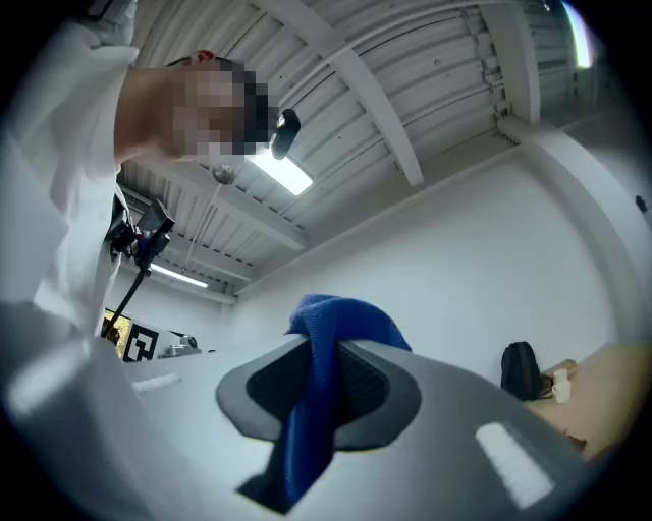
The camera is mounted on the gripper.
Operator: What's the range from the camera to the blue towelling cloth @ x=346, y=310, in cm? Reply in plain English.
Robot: The depth is 10.2cm.
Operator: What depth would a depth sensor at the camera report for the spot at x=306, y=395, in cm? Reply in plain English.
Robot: I'd estimate 8.3cm.
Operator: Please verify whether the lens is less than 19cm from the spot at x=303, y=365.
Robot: yes
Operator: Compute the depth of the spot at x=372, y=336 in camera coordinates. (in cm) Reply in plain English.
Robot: About 10.3cm.
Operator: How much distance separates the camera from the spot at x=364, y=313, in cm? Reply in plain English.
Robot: 10.5cm.
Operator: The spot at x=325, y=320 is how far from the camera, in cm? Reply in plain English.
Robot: Close to 9.6cm.
